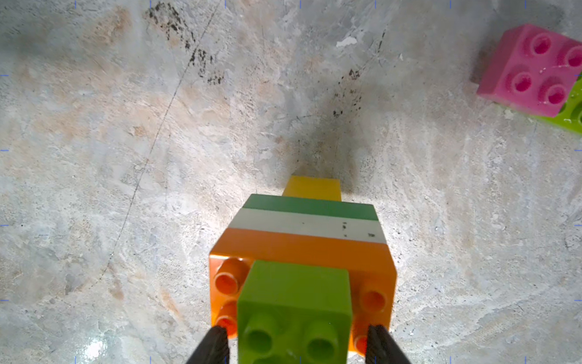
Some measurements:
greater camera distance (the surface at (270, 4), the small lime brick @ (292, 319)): surface at (270, 4)
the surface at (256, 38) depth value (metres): 0.17
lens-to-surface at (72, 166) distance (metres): 0.20
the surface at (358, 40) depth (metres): 0.17
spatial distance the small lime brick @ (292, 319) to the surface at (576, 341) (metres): 0.24
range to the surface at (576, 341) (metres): 0.20
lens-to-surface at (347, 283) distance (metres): 0.09
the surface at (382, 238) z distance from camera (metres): 0.11
